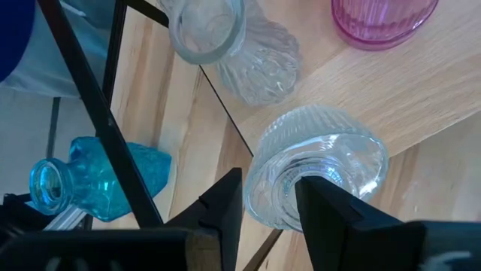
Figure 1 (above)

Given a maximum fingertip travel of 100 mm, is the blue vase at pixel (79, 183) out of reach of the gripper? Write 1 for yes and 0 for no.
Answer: 1
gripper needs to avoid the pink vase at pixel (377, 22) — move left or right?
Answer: Left.
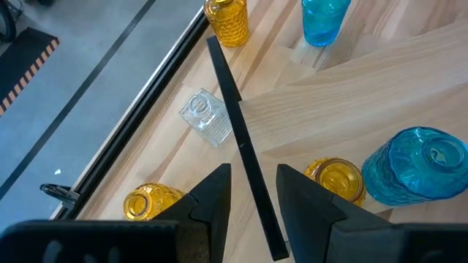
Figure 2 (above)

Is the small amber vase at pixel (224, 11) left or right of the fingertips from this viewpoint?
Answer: Left.
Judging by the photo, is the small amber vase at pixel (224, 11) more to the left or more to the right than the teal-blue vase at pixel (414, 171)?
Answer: Left.
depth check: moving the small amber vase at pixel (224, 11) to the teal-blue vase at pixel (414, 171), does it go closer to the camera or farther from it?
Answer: Closer.
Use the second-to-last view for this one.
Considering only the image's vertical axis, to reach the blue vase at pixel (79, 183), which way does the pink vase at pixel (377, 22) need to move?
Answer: Down.
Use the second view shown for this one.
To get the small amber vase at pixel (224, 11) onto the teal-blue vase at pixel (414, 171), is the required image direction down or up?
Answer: Down.
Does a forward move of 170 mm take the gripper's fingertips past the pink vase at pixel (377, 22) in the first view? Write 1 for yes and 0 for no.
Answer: 1
